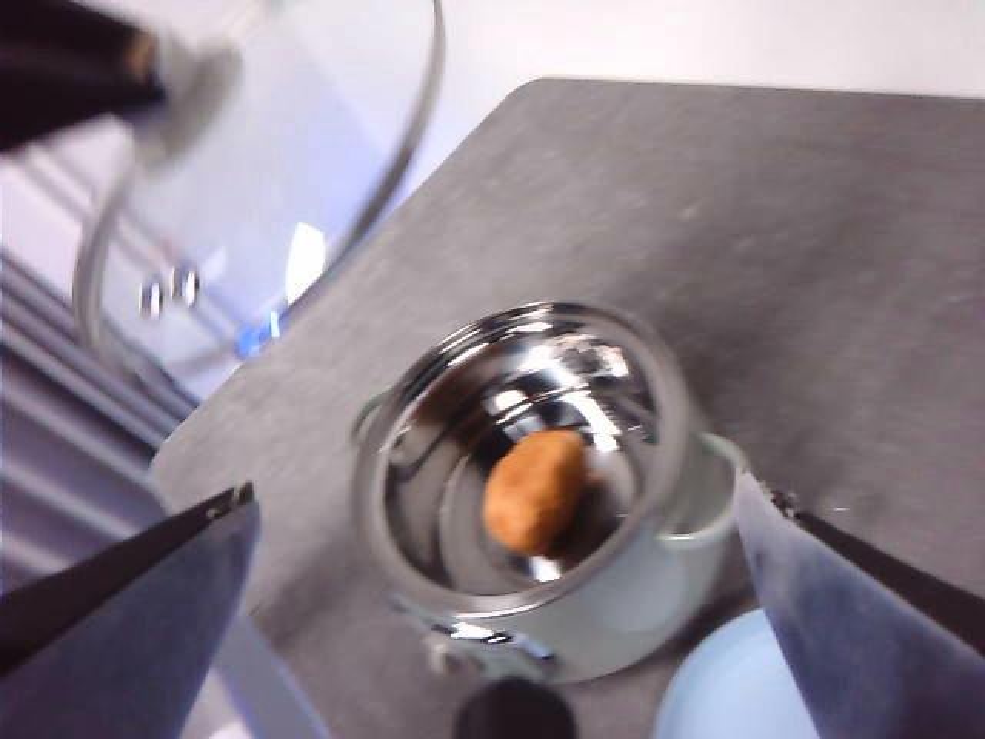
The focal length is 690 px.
How much more forward travel do the fingers need to be level with the potato? -> About 0.288 metres.
sideways offset the potato vs gripper -> Right: 0.021 metres.
